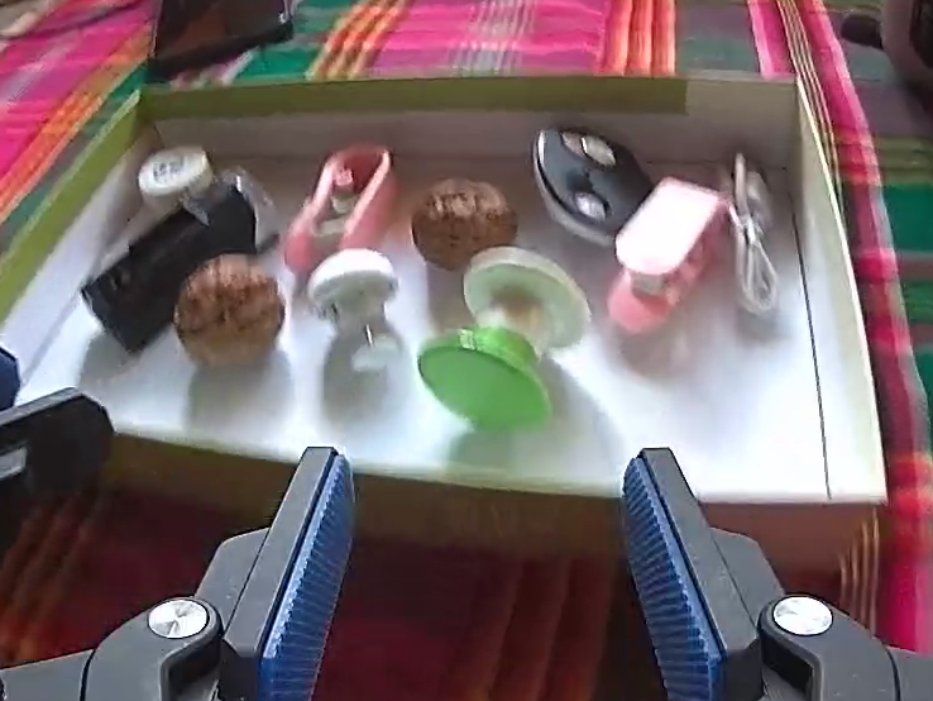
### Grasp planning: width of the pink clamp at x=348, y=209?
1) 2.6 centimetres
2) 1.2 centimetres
1

